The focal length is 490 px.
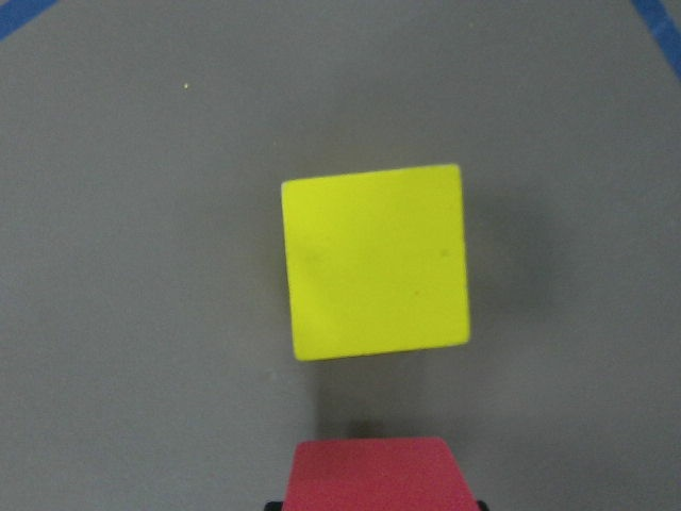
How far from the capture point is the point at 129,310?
0.185m

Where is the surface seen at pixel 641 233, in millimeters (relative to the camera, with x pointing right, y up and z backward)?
(118, 9, -194)

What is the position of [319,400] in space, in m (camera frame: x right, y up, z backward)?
(-0.008, -0.055, -0.190)

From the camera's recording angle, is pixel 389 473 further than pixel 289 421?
No

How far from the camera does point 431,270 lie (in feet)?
0.449

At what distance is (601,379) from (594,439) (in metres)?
0.024

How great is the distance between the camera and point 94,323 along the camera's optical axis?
0.604ft

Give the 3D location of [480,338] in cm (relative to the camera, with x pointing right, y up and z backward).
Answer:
(5.4, -3.1, -19.2)

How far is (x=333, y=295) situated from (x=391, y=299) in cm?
1.6

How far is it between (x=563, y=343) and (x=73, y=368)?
0.616ft

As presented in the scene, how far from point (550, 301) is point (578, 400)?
4.1 centimetres

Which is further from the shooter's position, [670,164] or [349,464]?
[670,164]

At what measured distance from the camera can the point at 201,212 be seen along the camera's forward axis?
184 millimetres

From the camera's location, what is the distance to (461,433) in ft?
0.637

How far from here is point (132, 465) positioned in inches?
7.39

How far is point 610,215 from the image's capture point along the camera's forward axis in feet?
0.633

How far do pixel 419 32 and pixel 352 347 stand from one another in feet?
0.403

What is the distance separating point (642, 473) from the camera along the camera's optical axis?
19.8cm

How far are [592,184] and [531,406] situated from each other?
0.090 metres

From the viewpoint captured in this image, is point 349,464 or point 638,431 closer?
point 349,464

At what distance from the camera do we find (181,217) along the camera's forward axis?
0.604 ft
